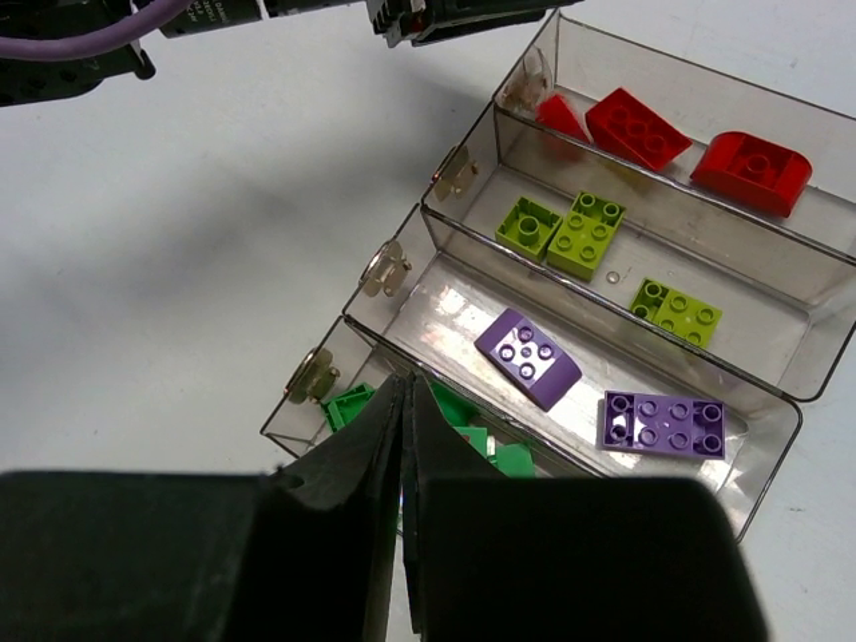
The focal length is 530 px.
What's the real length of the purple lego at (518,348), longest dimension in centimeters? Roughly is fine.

approximately 6 cm

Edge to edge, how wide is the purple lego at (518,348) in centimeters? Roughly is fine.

approximately 3 cm

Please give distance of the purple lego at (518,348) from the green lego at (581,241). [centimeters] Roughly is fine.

approximately 8 cm

